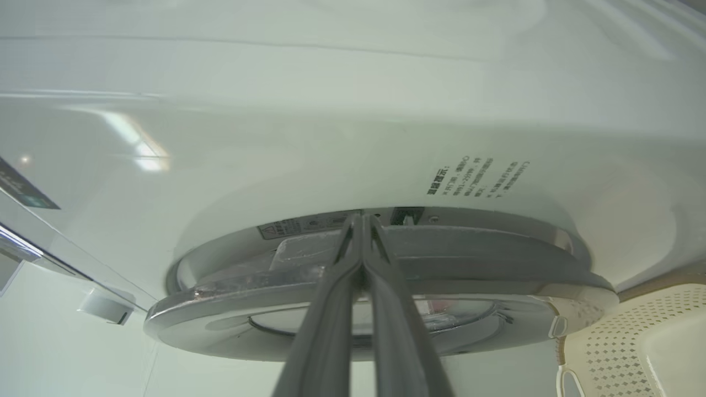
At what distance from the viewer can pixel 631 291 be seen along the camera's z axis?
27.3 centimetres

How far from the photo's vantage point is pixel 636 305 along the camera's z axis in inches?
11.54
